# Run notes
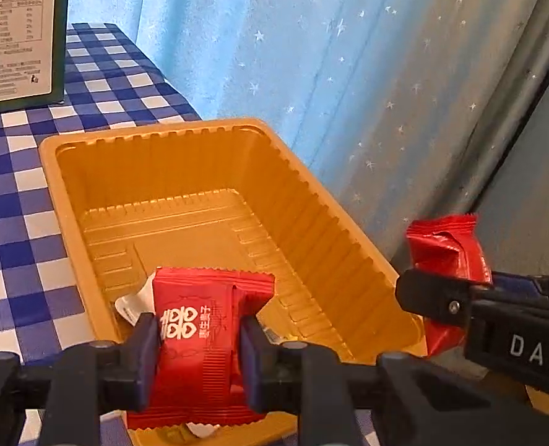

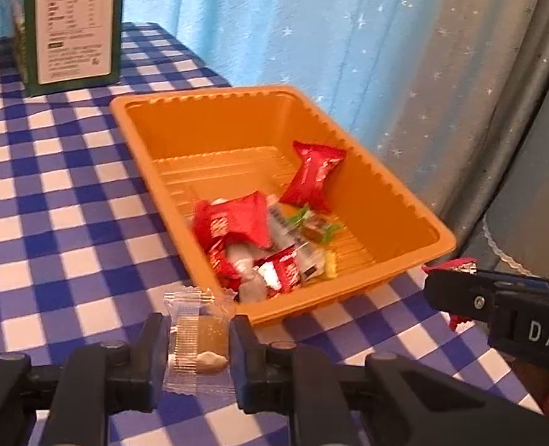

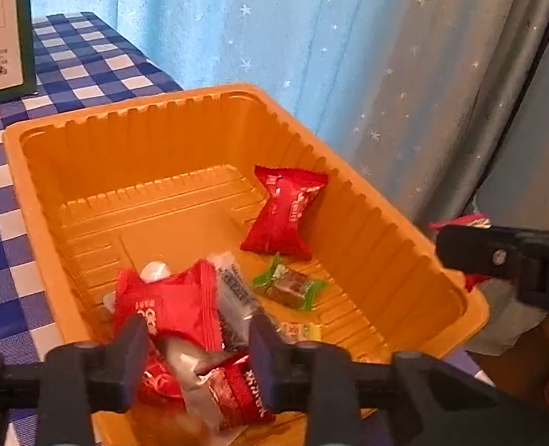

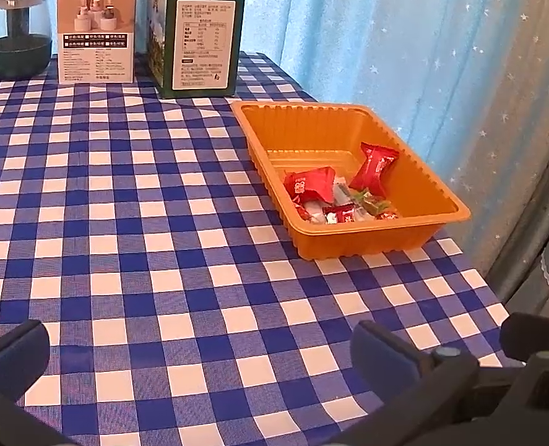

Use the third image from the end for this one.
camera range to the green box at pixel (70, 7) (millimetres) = 451
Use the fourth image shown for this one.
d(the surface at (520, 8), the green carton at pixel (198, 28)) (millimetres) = 895
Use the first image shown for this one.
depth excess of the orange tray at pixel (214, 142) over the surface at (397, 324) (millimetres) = 91
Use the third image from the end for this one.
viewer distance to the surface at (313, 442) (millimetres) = 66
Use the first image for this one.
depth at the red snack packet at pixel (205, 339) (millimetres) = 137
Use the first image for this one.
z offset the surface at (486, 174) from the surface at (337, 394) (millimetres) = 1056
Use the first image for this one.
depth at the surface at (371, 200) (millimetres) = 1275
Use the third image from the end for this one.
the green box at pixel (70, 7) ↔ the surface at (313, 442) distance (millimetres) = 533
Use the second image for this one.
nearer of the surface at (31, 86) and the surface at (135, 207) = surface at (135, 207)
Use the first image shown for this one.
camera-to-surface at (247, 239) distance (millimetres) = 408
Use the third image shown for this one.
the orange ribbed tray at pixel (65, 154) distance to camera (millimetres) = 303
